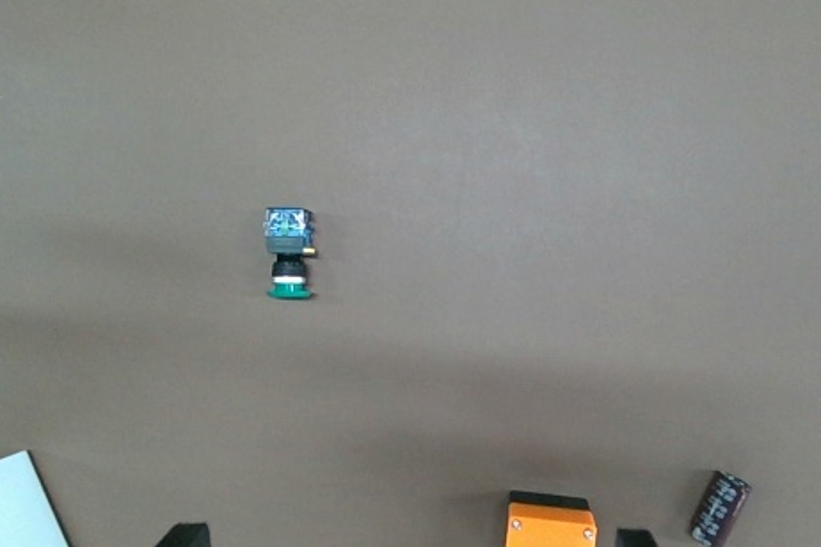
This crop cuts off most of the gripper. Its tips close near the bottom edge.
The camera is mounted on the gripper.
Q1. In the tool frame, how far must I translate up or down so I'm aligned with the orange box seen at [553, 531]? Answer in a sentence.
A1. The gripper's vertical error to the orange box seen at [553, 531], expressed in its own frame, is 179mm down.

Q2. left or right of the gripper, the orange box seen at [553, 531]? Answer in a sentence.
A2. To bring the tool in line with the orange box seen at [553, 531], nudge it right.

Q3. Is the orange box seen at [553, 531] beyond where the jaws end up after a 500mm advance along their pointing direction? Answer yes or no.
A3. no

